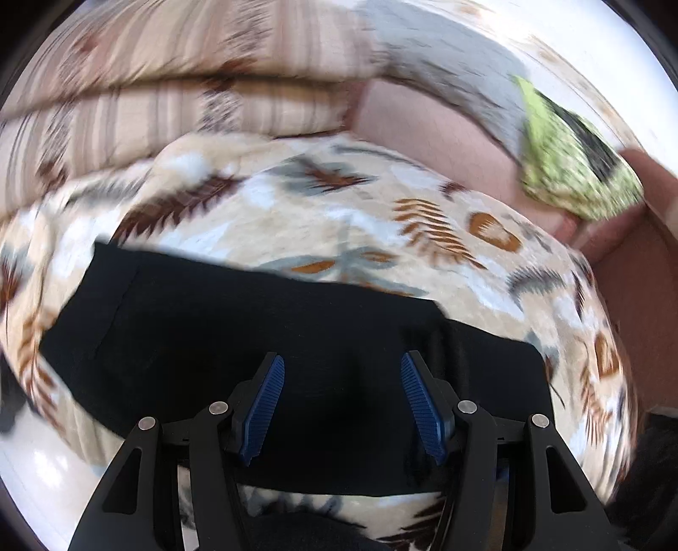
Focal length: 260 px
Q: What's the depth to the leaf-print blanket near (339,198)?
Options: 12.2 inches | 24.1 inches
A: 12.2 inches
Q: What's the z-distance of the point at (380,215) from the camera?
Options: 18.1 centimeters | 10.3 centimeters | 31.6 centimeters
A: 31.6 centimeters
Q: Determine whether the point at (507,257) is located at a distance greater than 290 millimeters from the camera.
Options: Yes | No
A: Yes
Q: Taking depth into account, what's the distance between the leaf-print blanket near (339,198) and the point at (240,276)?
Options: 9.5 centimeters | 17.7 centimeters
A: 17.7 centimeters
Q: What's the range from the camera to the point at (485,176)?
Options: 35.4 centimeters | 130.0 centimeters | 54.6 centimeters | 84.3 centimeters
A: 54.6 centimeters
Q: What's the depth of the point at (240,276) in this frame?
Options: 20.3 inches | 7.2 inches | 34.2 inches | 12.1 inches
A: 7.2 inches
